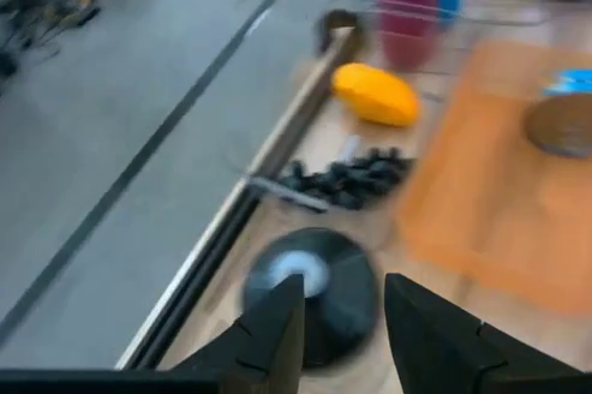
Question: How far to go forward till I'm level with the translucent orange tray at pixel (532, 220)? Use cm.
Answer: Around 26.4 cm forward.

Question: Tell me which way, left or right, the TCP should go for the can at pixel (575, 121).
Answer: Right!

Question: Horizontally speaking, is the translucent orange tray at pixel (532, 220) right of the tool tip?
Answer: yes

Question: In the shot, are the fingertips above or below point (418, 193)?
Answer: In the shot, the fingertips are below point (418, 193).

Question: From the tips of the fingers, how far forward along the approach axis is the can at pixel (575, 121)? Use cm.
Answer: About 28.6 cm.

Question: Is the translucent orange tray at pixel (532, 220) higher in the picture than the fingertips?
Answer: Yes.

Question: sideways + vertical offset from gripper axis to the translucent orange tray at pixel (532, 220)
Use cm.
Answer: It's 20.8 cm right and 7.5 cm down in the gripper's frame.

